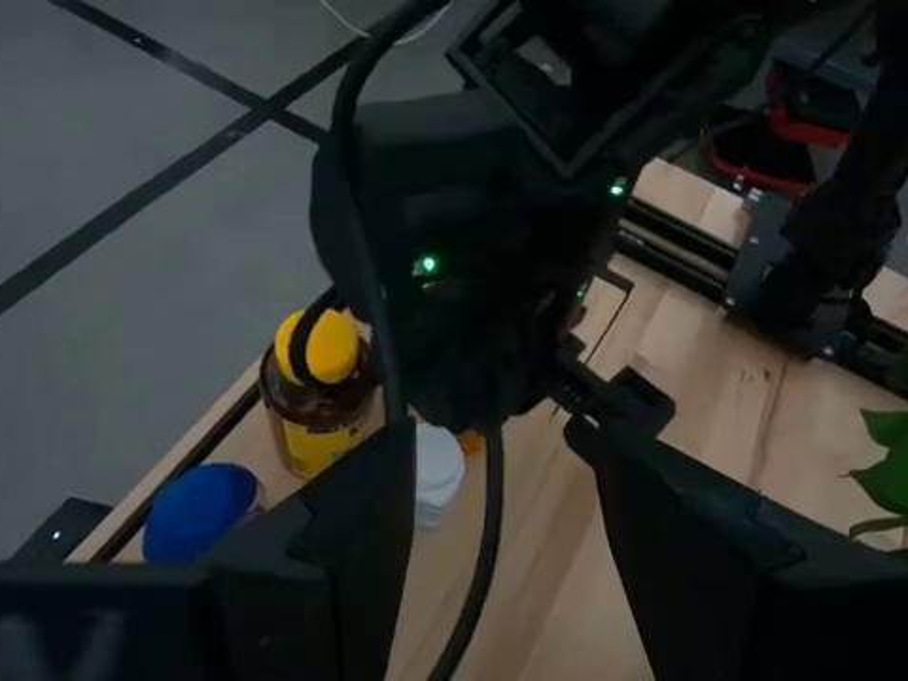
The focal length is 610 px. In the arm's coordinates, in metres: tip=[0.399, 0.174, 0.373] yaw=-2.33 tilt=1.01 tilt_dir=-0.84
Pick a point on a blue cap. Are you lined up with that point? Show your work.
Blue cap: pixel (201, 511)
Spot straight below the gripper: below the picture
Error right in the picture ≈ -0.122 m
Error up in the picture ≈ 0.079 m
Picture right, in the arm's axes = (cos(yaw), sin(yaw)) = (cos(-2.33), sin(-2.33)) = (-0.688, -0.725)
Picture up, in the arm's axes = (-sin(yaw), cos(yaw)) = (0.725, -0.688)
Move = error right × picture right + error up × picture up = -0.122 × (-0.688, -0.725) + 0.079 × (0.725, -0.688) = (0.141, 0.034) m
Goal = tip + move = (0.399, 0.174) + (0.141, 0.034) = (0.540, 0.208) m
Distance to move = √(0.141² + 0.034²) = 0.145 m
Lined up (within 0.02 m)? 0.145 ≥ 0.02, so no
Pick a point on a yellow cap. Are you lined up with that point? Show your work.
Yellow cap: pixel (335, 343)
Spot straight below the gripper: below the picture
Error right in the picture ≈ -0.059 m
Error up in the picture ≈ 0.165 m
Picture right, in the arm's axes = (cos(yaw), sin(yaw)) = (cos(-2.33), sin(-2.33)) = (-0.688, -0.725)
Picture up, in the arm's axes = (-sin(yaw), cos(yaw)) = (0.725, -0.688)
Move = error right × picture right + error up × picture up = -0.059 × (-0.688, -0.725) + 0.165 × (0.725, -0.688) = (0.160, -0.071) m
Goal = tip + move = (0.399, 0.174) + (0.160, -0.071) = (0.559, 0.103) m
Distance to move = √(0.160² + (-0.071)²) = 0.175 m
Lined up (within 0.02 m)? 0.175 ≥ 0.02, so no
